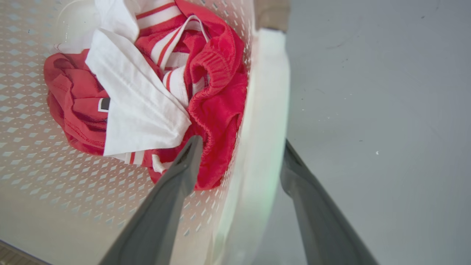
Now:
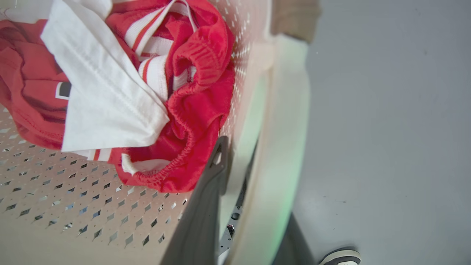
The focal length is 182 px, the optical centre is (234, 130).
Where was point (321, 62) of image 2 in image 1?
[393, 166]
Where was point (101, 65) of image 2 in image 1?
moved
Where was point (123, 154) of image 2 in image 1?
moved
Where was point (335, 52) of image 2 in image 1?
[420, 149]
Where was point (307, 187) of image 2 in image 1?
out of view
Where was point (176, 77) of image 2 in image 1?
moved
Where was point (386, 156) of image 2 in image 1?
out of view
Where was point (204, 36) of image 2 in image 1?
moved
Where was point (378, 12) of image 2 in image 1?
out of view
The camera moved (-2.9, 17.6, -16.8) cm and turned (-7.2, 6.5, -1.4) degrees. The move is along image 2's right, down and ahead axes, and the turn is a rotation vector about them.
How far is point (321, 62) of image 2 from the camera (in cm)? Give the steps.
Match in image 1: (393, 166)
Lens distortion: small
Without the rotation = (393, 166) rotated by (7.2, -6.5, 1.4) degrees = (357, 144)
Parallax in y = 144 - 62 = 82 px
Pixels from centre = 144 - 130 = 14 px
Depth = (focal length × move down - pixels from centre × move ahead) / parallax = (182 × 17.6 - 14 × (-16.8)) / 82 = (3203.2 - (-235.2)) / 82 = 3438.4 / 82 = 41.9 cm
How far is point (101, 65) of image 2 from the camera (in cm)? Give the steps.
Match in image 1: it moved, so can't triangulate
Estimated depth ≈ 13.8 cm
